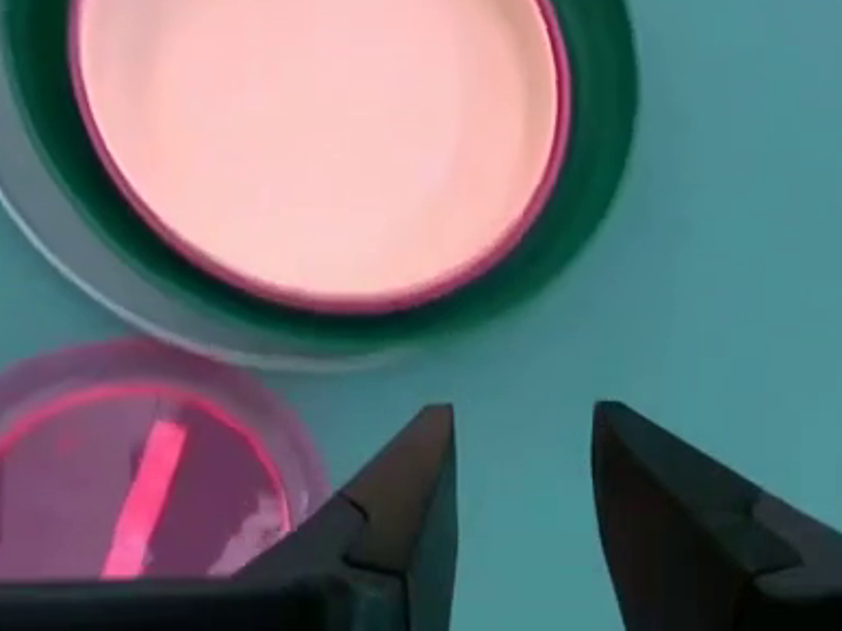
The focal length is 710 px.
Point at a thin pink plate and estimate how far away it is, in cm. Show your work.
Position in the image: (320, 79)
Edge pixels: (90, 127), (567, 127)
Size in pixels = 567 - 90 = 477 px
Actual size: about 19.5 cm
Depth = focal length * actual size / size in pixels = 710 * 19.5 / 477 = 29.0 cm
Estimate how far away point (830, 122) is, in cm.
40.9
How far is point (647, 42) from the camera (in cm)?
37.5
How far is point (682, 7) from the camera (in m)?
0.384
